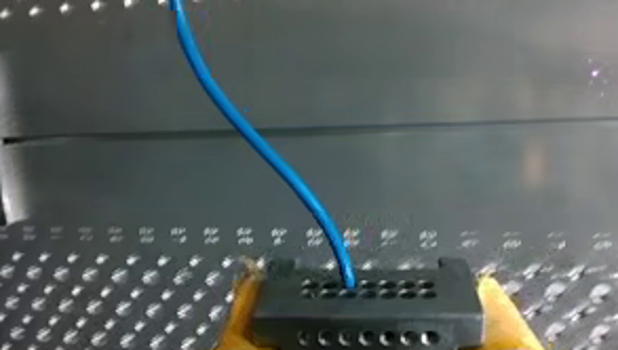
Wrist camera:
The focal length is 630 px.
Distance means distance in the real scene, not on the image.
Calculate the distance from the spot at (95, 334) to the spot at (98, 313).
Answer: I'd say 13 mm.
Which of the spot at (98, 313) and the spot at (583, 176) is the camera farther from?
Answer: the spot at (98, 313)
The spot at (365, 135) — depth?
Answer: Maybe 311 mm.
Is the spot at (95, 334) less than 160 mm out from the lens? (Y/N)
Answer: N
depth from camera for the spot at (53, 55)
Answer: 365 mm, roughly.
Along the viewing direction, how far away is the spot at (55, 188)?
Answer: I'd estimate 379 mm.
What's the depth of the spot at (443, 173) in this frame?
Answer: Depth: 300 mm.
Checking: how far is the spot at (365, 135) from the spot at (443, 173)?
Answer: I'd say 42 mm.
